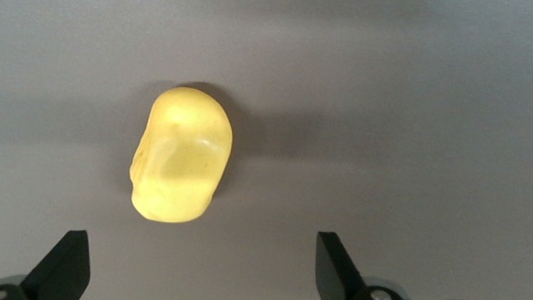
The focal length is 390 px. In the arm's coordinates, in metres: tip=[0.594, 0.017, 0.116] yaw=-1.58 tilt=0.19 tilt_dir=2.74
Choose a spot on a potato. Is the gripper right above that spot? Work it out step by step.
Potato: at (181, 156)
Where the gripper would land: (218, 185)
Error right in the picture: about -0.019 m
Error up in the picture: about 0.022 m
Picture right, in the arm's axes = (cos(yaw), sin(yaw)) = (cos(-1.58), sin(-1.58)) = (-0.009, -1.000)
Picture up, in the arm's axes = (-sin(yaw), cos(yaw)) = (1.000, -0.009)
Move = error right * picture right + error up * picture up = -0.019 * (-0.009, -1.000) + 0.022 * (1.000, -0.009) = (0.022, 0.019) m
Goal = tip + move = (0.594, 0.017) + (0.022, 0.019) = (0.616, 0.036) m
Length of the move = sqrt(0.022^2 + 0.019^2) = 0.029 m
Lined up (within 0.02 m)? 0.029 >= 0.02, so no
